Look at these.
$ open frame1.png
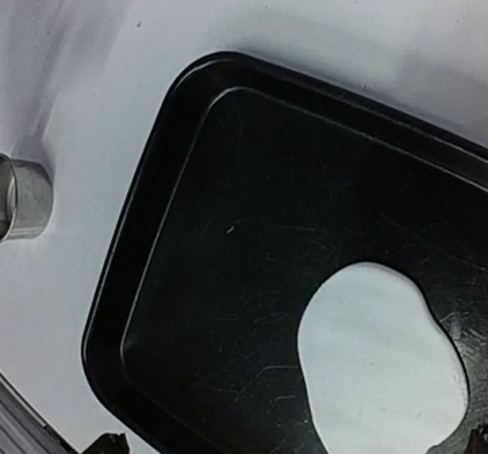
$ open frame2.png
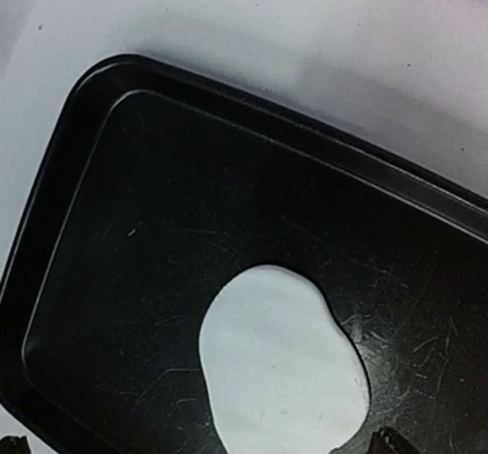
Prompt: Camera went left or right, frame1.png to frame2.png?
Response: Right

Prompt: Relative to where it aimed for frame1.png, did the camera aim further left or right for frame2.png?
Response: Right

